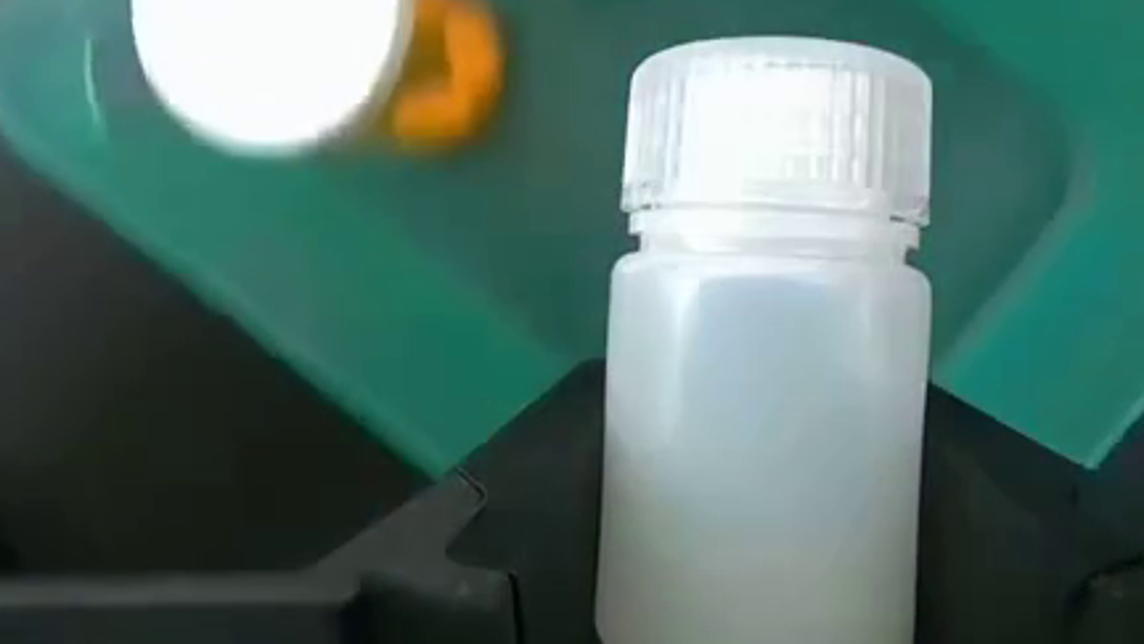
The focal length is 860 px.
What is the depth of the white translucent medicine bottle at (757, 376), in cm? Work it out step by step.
True span ≈ 3.0 cm
Endpoints: (608, 369), (925, 384)
Span in the image = √((925 - 608)² + (384 - 369)²) = 317 px
Distance = focal length × true span / span in the image = 860 × 3.0 / 317 = 8.1 cm
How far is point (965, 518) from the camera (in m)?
0.08
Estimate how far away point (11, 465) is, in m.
0.22
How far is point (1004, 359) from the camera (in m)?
0.18
